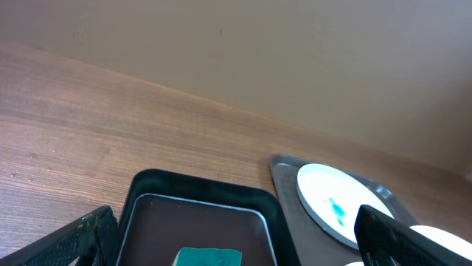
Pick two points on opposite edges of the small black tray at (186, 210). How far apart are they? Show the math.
Actual size ≈ 19.1 cm
Opposite edges: (121, 217), (284, 218)
Size in the image = √((284 − 121)² + (218 − 217)²) = 163 px
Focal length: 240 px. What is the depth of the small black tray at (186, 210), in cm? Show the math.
Distance from the camera = focal length × actual size ÷ size in the image = 240 × 19.1 ÷ 163 = 28.1 cm
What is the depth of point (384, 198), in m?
0.506
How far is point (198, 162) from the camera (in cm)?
39.2
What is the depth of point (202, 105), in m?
0.573
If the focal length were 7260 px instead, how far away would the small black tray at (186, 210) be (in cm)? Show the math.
Distance from the camera = focal length × actual size ÷ size in the image = 7260 × 19.1 ÷ 163 = 850.7 cm
